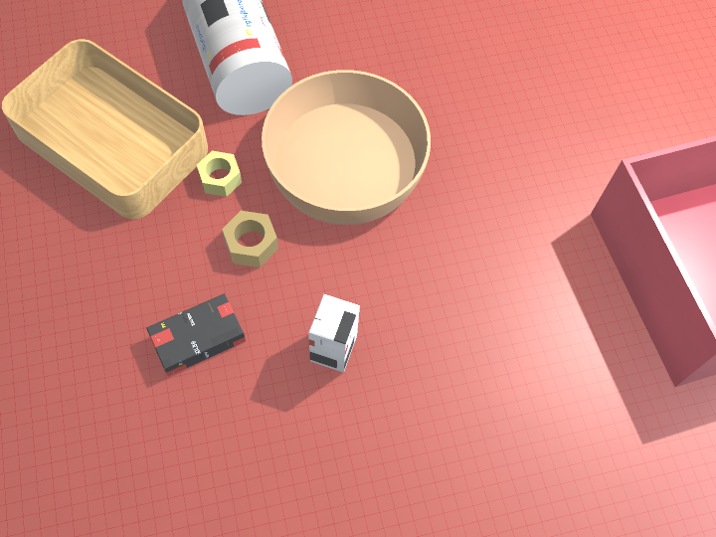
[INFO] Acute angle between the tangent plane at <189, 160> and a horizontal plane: 90°
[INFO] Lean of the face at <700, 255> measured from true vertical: 90°
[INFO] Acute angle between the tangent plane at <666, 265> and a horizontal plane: 90°
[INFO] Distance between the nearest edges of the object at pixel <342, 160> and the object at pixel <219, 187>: 2 cm
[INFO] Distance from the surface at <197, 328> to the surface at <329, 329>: 11 cm
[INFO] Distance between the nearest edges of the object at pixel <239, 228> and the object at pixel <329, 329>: 7 cm
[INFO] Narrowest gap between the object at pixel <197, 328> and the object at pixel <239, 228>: 3 cm
